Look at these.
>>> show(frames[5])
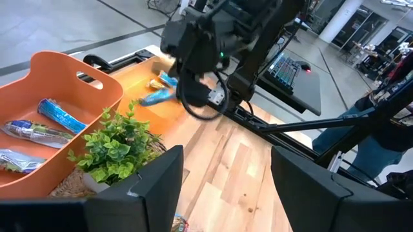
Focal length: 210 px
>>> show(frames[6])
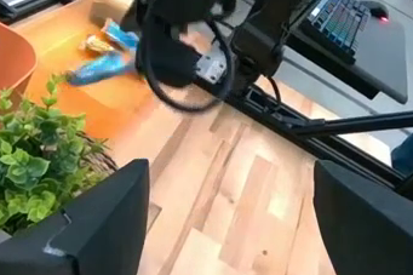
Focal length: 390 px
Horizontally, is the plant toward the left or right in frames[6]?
Left.
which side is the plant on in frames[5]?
Left.
